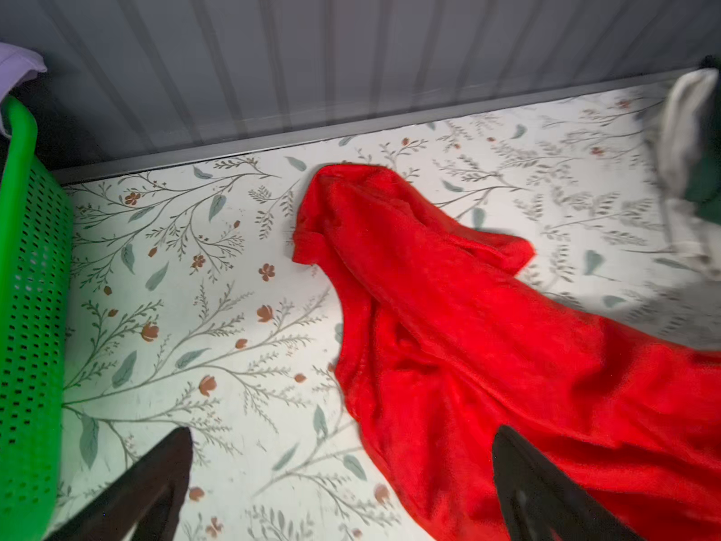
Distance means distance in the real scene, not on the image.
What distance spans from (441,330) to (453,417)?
0.207ft

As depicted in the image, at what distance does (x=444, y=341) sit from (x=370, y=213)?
12.1cm

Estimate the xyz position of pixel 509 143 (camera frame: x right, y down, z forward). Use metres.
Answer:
(0.177, -0.142, 0.376)

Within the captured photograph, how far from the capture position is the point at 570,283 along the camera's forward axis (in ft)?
1.032

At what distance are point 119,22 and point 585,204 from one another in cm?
48.2

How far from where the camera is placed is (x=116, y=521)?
0.061 m

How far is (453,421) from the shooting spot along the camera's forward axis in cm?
24.1

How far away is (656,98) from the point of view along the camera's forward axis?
0.416 metres

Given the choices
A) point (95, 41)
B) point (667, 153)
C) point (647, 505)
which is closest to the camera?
point (647, 505)

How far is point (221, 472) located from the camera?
234mm

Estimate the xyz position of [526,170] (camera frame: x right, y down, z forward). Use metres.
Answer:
(0.189, -0.108, 0.362)

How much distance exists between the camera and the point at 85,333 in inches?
10.33

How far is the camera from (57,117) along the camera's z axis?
29.8cm

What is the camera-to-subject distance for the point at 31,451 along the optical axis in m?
0.194

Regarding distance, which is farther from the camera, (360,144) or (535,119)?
(535,119)

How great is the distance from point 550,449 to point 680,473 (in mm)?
77

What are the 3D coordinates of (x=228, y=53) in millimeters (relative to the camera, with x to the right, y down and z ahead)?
(-132, -201, 292)

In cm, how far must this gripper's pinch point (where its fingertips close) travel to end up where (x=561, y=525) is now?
5.6

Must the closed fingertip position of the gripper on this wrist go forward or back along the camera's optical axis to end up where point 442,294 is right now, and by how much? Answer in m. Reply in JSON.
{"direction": "forward", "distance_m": 0.160}

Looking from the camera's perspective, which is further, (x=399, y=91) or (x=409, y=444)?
(x=399, y=91)

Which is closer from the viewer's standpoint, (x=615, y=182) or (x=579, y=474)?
(x=579, y=474)

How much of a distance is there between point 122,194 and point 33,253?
0.359ft

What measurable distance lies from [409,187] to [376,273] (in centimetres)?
10.8

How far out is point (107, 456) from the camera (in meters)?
0.230

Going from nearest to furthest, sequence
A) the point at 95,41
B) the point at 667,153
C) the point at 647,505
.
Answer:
the point at 647,505 < the point at 95,41 < the point at 667,153

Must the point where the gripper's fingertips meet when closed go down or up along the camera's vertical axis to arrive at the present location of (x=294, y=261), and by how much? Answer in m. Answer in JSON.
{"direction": "up", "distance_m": 0.059}

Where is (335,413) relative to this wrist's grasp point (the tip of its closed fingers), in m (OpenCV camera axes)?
(-0.015, 0.063, 0.163)
